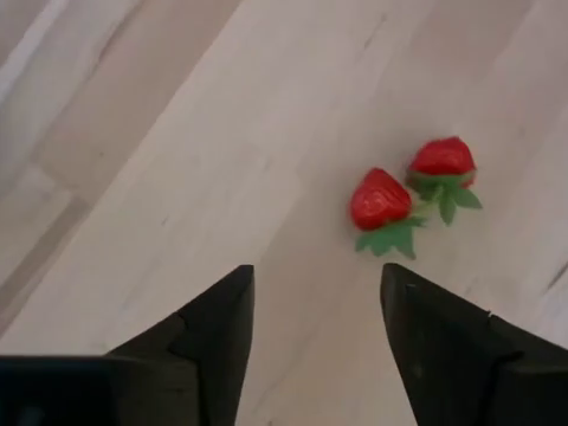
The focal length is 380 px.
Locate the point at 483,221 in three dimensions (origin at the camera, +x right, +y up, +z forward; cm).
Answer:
(11.2, -0.5, 21.8)

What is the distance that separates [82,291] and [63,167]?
0.230 ft

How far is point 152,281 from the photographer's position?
0.684ft

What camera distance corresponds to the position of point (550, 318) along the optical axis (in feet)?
0.71

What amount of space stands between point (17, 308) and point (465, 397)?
0.23 metres

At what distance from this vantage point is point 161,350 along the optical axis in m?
0.06

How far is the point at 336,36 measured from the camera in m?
0.22

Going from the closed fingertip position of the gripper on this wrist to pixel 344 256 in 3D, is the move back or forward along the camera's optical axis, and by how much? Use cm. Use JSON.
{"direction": "forward", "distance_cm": 10.4}

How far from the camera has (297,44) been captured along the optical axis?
0.722ft

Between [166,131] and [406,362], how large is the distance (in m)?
0.18

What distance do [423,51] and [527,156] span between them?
84mm

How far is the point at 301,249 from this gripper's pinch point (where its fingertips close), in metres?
0.10

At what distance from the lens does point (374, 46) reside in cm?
22.1

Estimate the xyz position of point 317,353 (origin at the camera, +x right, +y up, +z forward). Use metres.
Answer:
(0.018, -0.077, 0.210)

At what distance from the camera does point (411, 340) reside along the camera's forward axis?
76 mm

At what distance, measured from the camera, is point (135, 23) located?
0.22m

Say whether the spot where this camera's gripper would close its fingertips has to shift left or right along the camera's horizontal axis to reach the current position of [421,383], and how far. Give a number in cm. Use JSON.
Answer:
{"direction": "right", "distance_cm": 1.9}

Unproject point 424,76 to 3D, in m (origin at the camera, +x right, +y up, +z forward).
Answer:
(0.080, 0.078, 0.221)

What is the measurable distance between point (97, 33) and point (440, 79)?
0.650 ft

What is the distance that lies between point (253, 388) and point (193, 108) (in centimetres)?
15.9

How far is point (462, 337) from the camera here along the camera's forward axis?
0.07 m

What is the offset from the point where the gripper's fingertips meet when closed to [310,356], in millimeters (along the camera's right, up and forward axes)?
(8, -59, 100)
